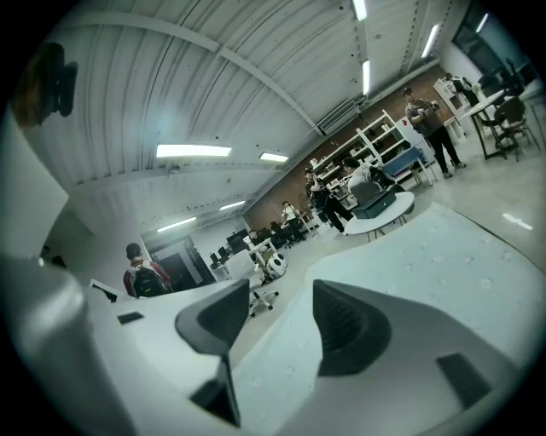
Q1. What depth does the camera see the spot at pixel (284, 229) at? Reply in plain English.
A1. About 496 cm.

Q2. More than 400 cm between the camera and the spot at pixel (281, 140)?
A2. no

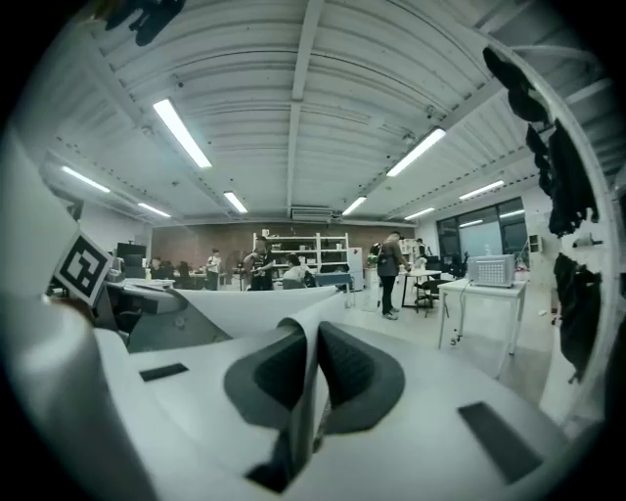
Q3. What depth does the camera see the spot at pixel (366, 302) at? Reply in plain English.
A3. About 348 cm.

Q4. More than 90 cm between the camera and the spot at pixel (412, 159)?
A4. yes

